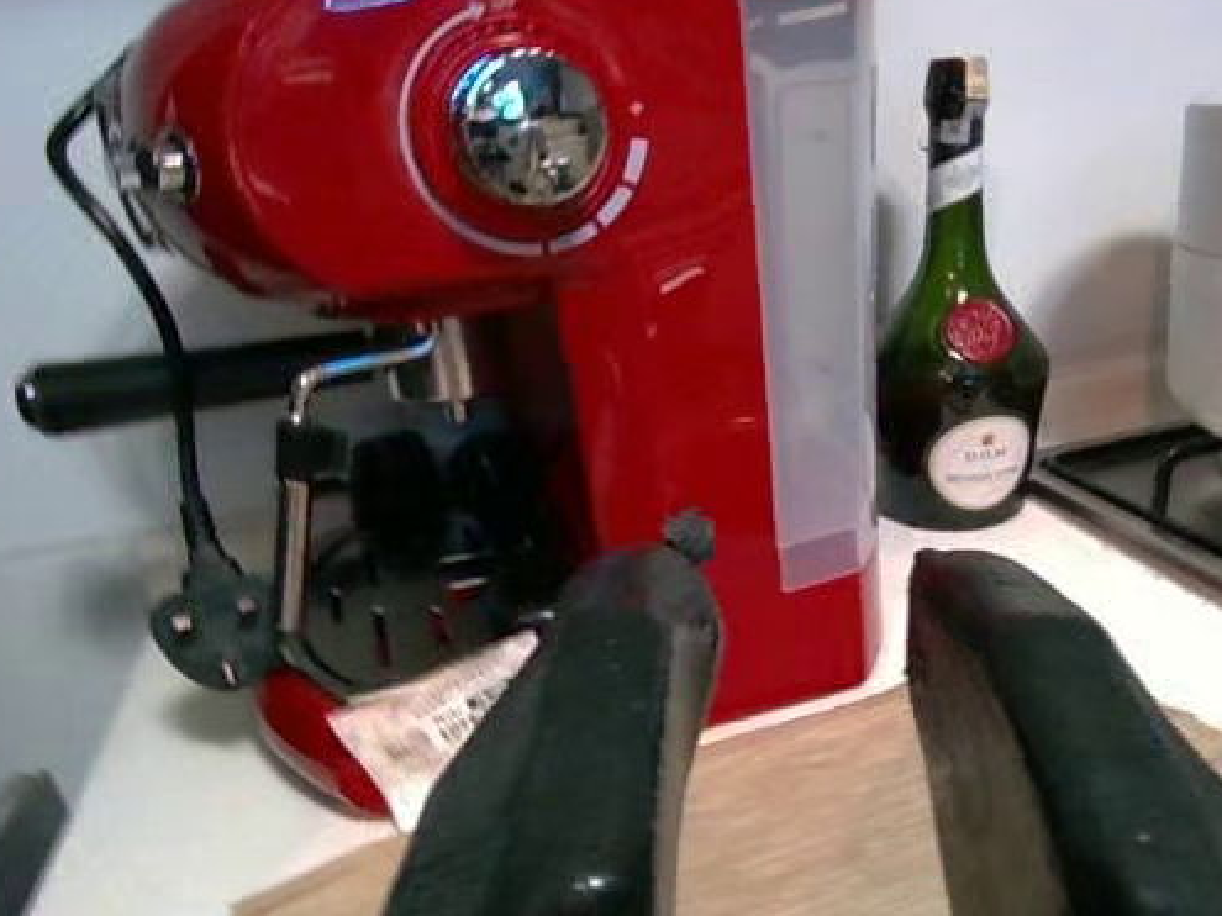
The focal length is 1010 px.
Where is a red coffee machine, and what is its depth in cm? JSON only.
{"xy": [571, 171], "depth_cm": 30.7}
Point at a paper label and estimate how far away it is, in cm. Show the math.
Position in the image: (976, 462)
Edge pixels: (932, 479), (1031, 446)
Span in pixels = sqrt((1031 - 932)**2 + (479 - 446)**2) = 104 px
Physical span ~ 5.6 cm
Depth = focal length * physical span / span in pixels = 1010 * 5.6 / 104 = 54.4 cm
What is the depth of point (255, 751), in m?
0.409
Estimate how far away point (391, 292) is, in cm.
31.1
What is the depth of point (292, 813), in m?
0.372
